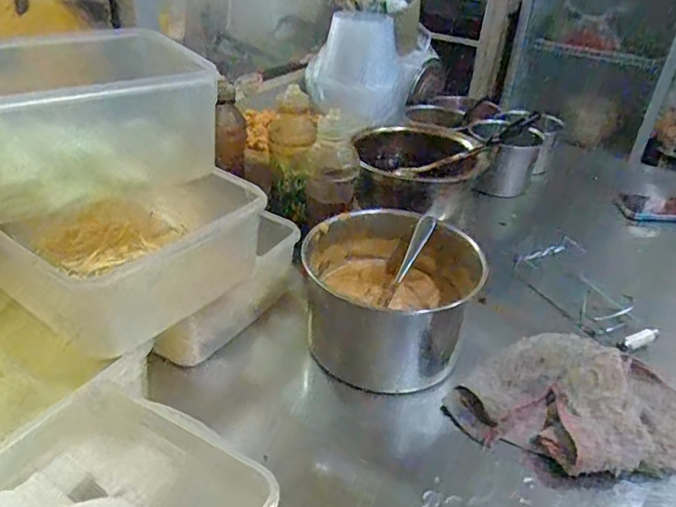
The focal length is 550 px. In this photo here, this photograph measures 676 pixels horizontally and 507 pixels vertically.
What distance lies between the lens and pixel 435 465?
0.517 m

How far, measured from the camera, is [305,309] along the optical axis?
0.671m

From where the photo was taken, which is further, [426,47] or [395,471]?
[426,47]

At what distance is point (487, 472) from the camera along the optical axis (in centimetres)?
50.9

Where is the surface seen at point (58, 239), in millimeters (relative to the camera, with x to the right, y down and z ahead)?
(-304, -15, 597)

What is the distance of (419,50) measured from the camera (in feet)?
3.985

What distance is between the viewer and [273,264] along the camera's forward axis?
0.694 meters

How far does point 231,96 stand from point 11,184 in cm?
34.2

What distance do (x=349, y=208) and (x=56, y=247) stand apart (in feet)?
1.090

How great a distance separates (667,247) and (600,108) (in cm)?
130.7

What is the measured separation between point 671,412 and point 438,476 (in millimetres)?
257

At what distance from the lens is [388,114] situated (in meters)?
1.148

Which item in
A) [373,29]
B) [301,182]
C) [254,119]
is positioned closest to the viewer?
[301,182]

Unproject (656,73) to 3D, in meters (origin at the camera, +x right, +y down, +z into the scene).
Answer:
(1.166, -0.659, 2.019)

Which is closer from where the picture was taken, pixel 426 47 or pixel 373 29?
pixel 373 29

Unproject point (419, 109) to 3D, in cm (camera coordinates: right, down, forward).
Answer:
(16.3, -28.8, 110.5)

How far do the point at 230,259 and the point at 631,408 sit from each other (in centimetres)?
42.4

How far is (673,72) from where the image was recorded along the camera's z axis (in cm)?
200.7

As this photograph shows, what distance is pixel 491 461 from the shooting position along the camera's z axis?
518mm

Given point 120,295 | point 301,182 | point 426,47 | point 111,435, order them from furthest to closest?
point 426,47, point 301,182, point 120,295, point 111,435

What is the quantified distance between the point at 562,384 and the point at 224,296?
360mm

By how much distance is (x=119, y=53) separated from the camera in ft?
2.073

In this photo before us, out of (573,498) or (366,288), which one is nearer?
(573,498)
